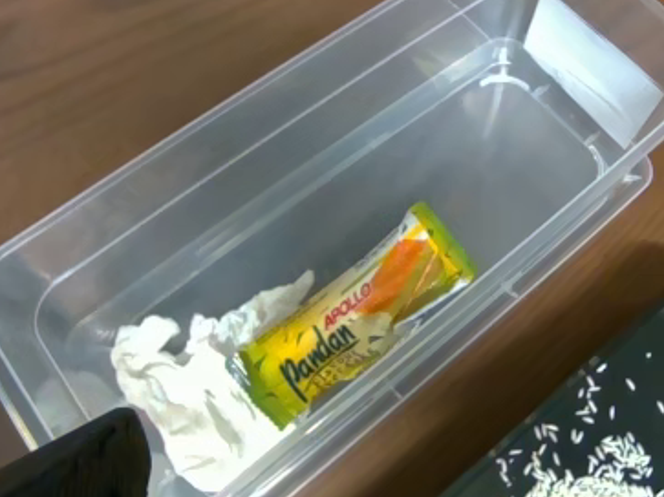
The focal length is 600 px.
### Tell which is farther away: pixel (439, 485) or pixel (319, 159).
pixel (319, 159)

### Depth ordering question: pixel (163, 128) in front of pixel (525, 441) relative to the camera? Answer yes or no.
no

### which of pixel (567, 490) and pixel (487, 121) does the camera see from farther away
pixel (487, 121)

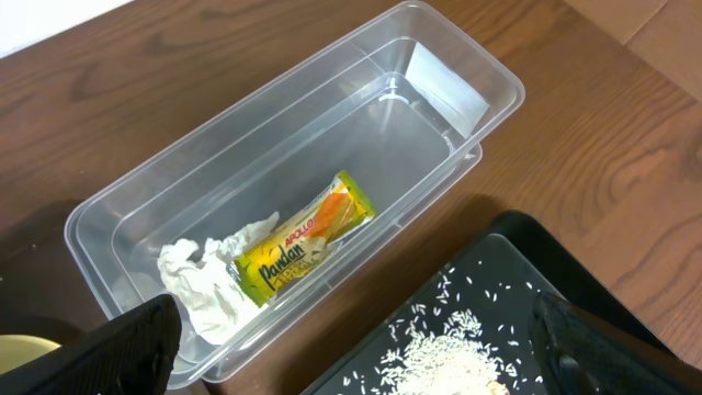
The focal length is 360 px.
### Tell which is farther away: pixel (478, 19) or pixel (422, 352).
pixel (478, 19)

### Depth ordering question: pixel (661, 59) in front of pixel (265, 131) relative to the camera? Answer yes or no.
no

